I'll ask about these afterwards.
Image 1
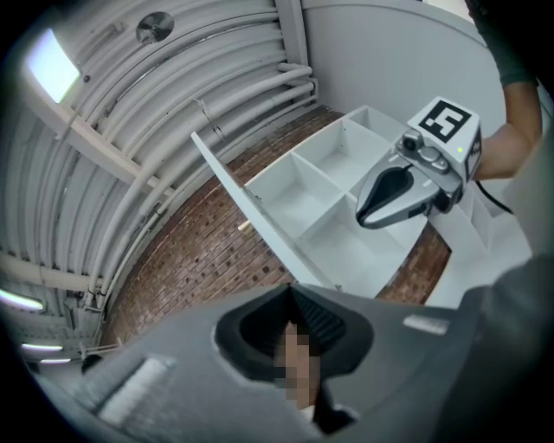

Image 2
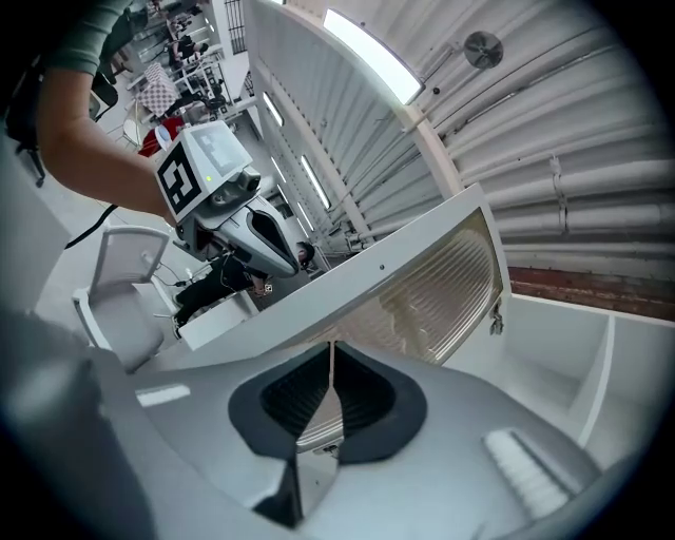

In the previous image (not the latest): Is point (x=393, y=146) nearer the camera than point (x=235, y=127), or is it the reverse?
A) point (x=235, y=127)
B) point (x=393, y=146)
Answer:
B) point (x=393, y=146)
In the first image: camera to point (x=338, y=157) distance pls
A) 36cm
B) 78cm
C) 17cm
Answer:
B) 78cm
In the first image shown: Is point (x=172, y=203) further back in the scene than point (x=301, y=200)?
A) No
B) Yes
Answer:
B) Yes
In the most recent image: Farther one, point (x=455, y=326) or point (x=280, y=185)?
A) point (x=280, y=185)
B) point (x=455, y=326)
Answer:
A) point (x=280, y=185)
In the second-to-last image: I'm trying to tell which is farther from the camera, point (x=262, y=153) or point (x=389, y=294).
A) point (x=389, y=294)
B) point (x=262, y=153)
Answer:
B) point (x=262, y=153)
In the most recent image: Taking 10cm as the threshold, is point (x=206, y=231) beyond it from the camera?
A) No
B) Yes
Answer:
B) Yes
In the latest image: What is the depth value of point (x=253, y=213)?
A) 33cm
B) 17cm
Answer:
B) 17cm
